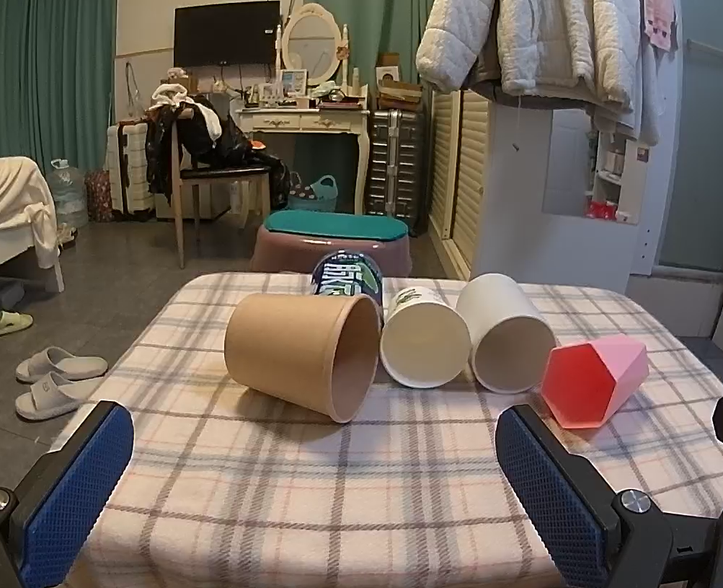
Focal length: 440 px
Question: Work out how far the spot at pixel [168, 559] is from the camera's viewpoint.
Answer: 0.6 ft

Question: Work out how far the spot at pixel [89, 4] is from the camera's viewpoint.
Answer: 7.8 ft

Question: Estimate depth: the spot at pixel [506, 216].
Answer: 4.4 ft

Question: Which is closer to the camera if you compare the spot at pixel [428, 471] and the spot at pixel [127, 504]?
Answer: the spot at pixel [127, 504]

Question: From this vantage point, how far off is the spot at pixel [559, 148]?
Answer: 4.4 ft

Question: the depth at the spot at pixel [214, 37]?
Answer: 8.0 ft

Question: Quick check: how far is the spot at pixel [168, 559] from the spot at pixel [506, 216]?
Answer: 4.3 ft

